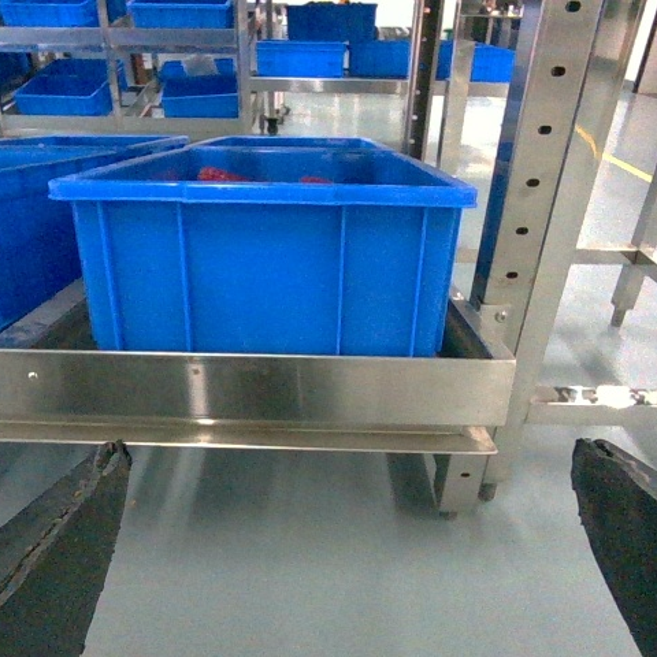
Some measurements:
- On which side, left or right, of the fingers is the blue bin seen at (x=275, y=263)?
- My answer: left.
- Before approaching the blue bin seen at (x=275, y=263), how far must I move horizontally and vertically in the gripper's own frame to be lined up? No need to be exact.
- It's 3 centimetres to the left and 11 centimetres down in the gripper's frame.
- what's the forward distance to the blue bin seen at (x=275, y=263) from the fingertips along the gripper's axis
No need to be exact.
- Something like 36 centimetres.
